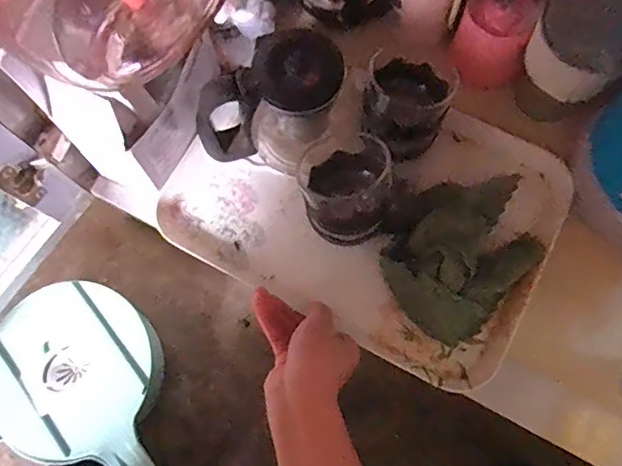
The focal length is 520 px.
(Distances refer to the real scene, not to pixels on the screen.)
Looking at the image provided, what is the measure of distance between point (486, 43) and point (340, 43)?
0.152 metres

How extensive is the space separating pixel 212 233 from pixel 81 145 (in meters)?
0.147

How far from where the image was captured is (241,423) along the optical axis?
0.587 metres

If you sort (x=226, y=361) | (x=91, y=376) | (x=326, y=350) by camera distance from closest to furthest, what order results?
(x=326, y=350), (x=91, y=376), (x=226, y=361)

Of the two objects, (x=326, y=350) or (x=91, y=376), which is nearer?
(x=326, y=350)

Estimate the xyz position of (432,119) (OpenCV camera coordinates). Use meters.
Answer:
(0.107, -0.100, 0.460)

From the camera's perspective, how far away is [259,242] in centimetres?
50.1

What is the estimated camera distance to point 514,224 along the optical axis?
1.619ft

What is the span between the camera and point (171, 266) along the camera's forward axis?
24.58 inches

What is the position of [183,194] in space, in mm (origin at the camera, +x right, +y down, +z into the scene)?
(-125, -38, 513)

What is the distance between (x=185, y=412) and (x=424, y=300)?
0.313 metres

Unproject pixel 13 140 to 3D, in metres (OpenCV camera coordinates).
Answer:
(-0.252, -0.079, 0.445)

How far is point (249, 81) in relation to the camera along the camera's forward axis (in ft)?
1.421

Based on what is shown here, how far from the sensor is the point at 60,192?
487 millimetres

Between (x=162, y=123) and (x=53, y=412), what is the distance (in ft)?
1.028

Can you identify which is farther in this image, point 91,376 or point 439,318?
point 91,376

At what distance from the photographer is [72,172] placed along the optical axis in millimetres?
523

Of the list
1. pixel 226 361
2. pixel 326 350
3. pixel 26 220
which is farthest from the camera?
pixel 226 361

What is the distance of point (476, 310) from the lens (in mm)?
444

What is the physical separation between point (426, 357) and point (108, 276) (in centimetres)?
39.0

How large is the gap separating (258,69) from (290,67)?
0.027 meters

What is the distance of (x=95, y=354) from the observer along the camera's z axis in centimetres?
54.8

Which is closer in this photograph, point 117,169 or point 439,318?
point 439,318
